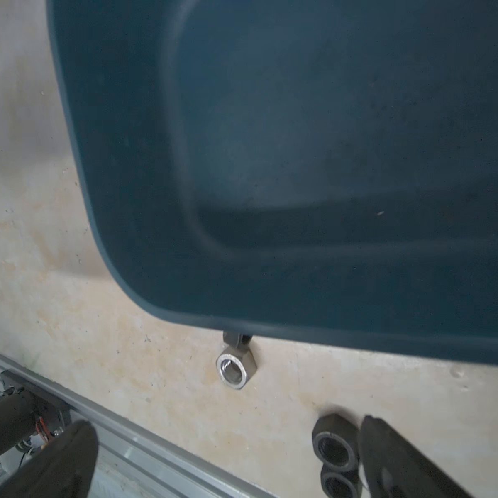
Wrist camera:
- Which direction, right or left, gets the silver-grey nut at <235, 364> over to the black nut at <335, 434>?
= right
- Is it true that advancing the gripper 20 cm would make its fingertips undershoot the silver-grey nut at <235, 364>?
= no
